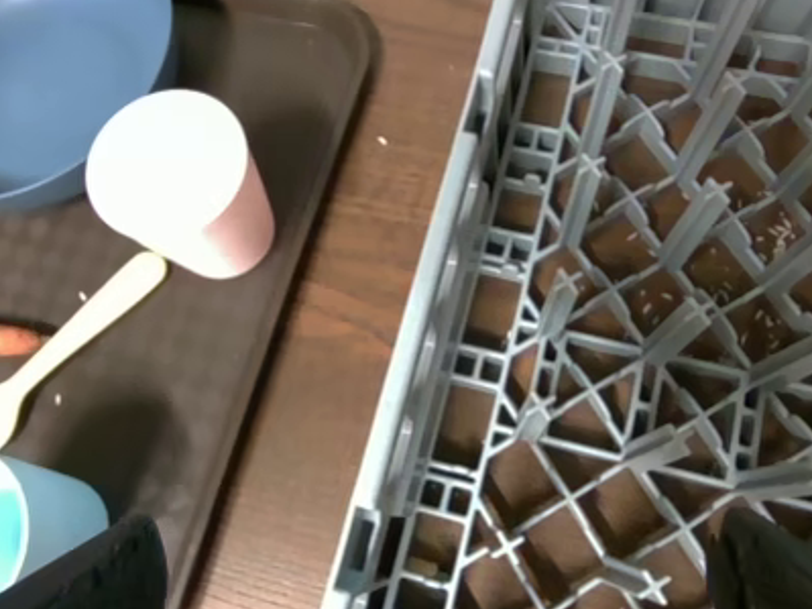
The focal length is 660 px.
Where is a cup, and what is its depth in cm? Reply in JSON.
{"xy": [176, 188], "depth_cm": 30.4}
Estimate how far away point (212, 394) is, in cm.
35.9
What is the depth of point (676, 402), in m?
0.325
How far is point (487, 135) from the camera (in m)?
0.307
